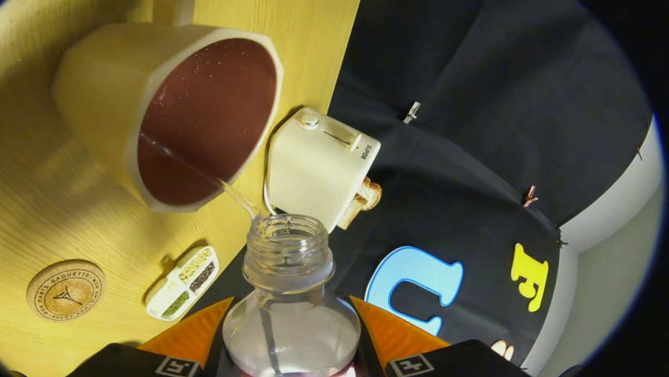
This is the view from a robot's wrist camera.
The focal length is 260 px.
* **distance from camera to the bottle located at (290, 327):** 0.087 m
* **dist point (446, 317) to the bottle located at (290, 327):** 0.731 m
* **lens-to-point (480, 147) distance:** 1.002 m
* **farther item, point (365, 162) vs point (231, 154):** point (365, 162)
* **farther object (point (303, 96) | point (85, 245)):** point (303, 96)
* **point (263, 351) distance from lens:** 0.079 m
